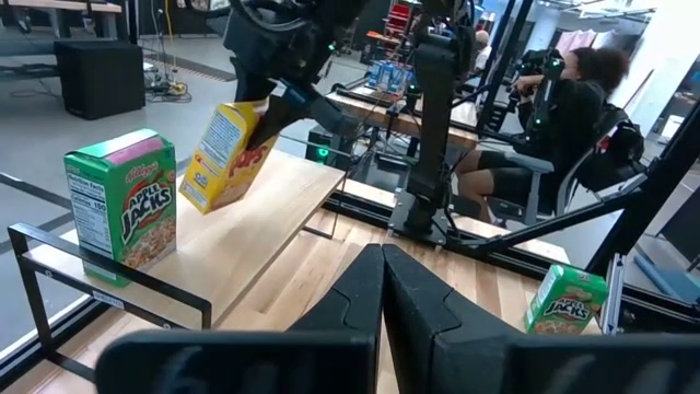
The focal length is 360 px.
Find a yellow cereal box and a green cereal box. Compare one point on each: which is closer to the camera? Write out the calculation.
Yellow cereal box: at (224, 167), depth ≈ 39.0 cm
Green cereal box: at (120, 171), depth ≈ 27.6 cm
Depths: 27.6 < 39.0
Closer to the camera: green cereal box
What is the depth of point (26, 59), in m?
2.977
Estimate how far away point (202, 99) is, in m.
3.716
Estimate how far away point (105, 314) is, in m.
0.453
